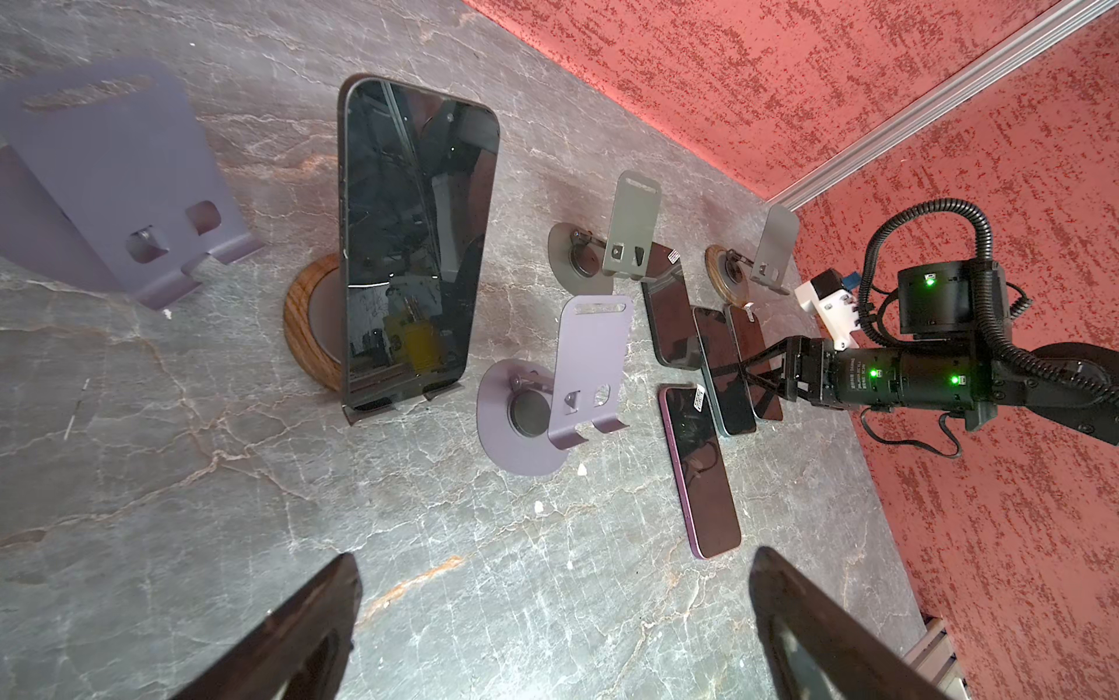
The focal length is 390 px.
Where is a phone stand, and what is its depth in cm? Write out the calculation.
Pixel: (534, 404)
Opposite edges: (482, 379), (619, 388)
Size in the image = √((619 - 482)² + (388 - 379)²) = 137 px
True size ≈ 10.0 cm
Distance from the camera = focal length × true size / size in the image = 390 × 10.0 / 137 = 28.5 cm
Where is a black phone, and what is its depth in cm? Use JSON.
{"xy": [743, 322], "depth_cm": 53.9}
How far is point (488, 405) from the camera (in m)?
0.282
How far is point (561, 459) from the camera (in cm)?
30.1
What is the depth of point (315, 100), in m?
0.286
